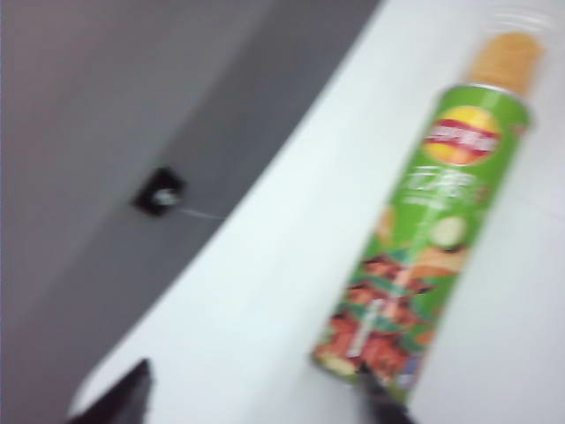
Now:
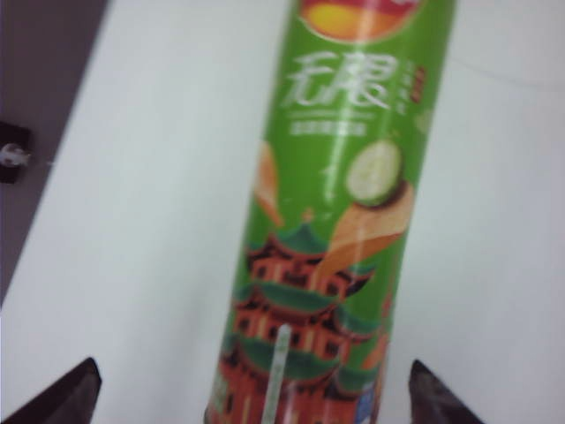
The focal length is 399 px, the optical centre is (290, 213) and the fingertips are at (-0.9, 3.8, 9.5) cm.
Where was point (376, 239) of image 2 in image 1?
[441, 268]
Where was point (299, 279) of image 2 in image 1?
[391, 276]
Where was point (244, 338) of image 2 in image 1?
[351, 304]
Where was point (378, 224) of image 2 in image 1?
[444, 260]
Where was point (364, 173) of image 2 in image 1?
[442, 230]
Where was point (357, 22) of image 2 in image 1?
[454, 154]
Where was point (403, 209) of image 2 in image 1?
[460, 257]
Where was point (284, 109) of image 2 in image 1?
[402, 190]
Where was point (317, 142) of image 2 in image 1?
[418, 208]
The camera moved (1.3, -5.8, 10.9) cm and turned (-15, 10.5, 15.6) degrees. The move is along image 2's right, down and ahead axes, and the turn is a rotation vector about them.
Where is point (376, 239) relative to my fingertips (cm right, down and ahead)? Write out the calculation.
Match in image 1: (441, 268)
Lens distortion: small
Without the rotation = (441, 268) rotated by (15, -10.5, -15.6) degrees = (358, 132)
Shift in y = 132 - 239 = -107 px
Pixels from centre = 132 - 213 = -81 px
Depth = (focal length * move down - pixels from centre * move ahead) / shift = (399 * (-5.8) - (-81) * 10.9) / (-107) = (-2314.2 - (-882.9)) / (-107) = -1431.3 / (-107) = 13.4 cm
Right of the camera = (x - centre x) * depth / focal length = (376 - 290) * 13.4 / 399 = 2.9 cm
Down from the camera = (y - centre y) * depth / focal length = (239 - 213) * 13.4 / 399 = 0.9 cm
From the fingertips = (right, down, depth) - fingertips = (2.9, 0.9, 13.4) - (-0.9, 3.8, 9.5) = (3.8, -2.9, 3.9) cm
Between the fingers? no
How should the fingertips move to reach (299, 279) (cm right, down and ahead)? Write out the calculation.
Match in image 1: (391, 276)
Lens distortion: small
Without the rotation = (391, 276) rotated by (15, -10.5, -15.6) degrees = (315, 153)
Shift in y = 153 - 279 = -126 px
Pixels from centre = 153 - 213 = -60 px
Depth = (focal length * move down - pixels from centre * move ahead) / shift = (399 * (-5.8) - (-60) * 10.9) / (-126) = (-2314.2 - (-654)) / (-126) = -1660.2 / (-126) = 13.2 cm
Right of the camera = (x - centre x) * depth / focal length = (299 - 290) * 13.2 / 399 = 0.3 cm
Down from the camera = (y - centre y) * depth / focal length = (279 - 213) * 13.2 / 399 = 2.2 cm
From the fingertips = (right, down, depth) - fingertips = (0.3, 2.2, 13.2) - (-0.9, 3.8, 9.5) = (1.2, -1.6, 3.7) cm
Between the fingers? no
